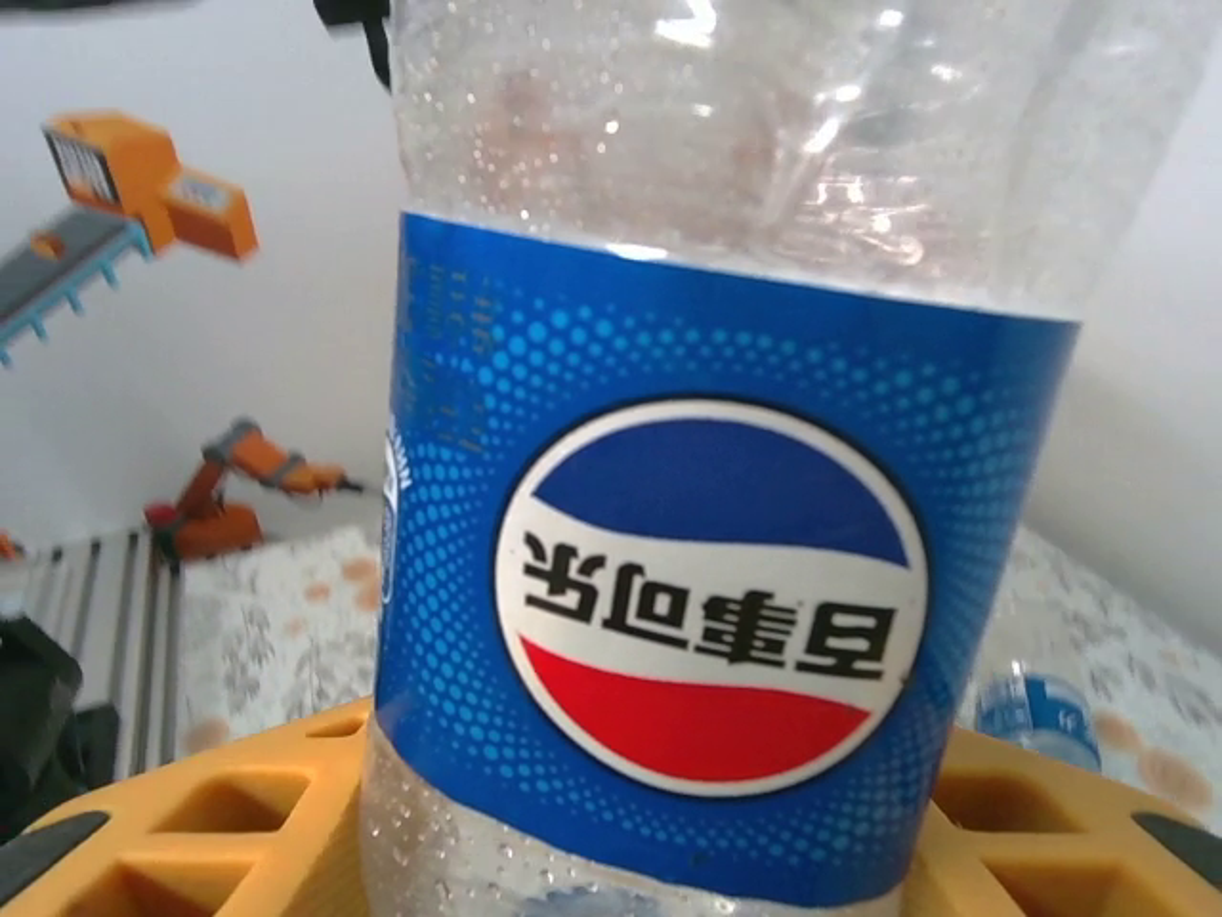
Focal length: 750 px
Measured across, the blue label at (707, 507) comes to four centimetres.
